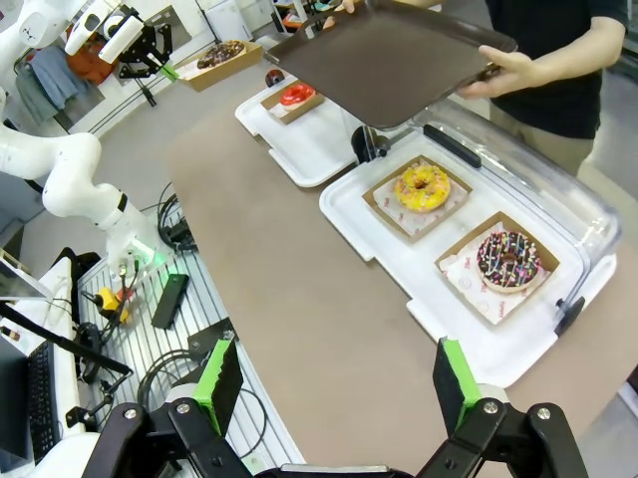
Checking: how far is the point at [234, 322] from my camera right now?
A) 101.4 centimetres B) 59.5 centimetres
B
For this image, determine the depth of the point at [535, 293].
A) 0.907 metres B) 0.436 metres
B
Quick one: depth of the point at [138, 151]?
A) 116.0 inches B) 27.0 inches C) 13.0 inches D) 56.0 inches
A
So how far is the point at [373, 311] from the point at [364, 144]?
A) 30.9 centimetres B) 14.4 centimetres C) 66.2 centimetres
A
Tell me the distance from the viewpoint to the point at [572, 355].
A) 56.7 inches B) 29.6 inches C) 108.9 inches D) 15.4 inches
D
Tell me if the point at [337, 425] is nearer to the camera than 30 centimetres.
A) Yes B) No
B
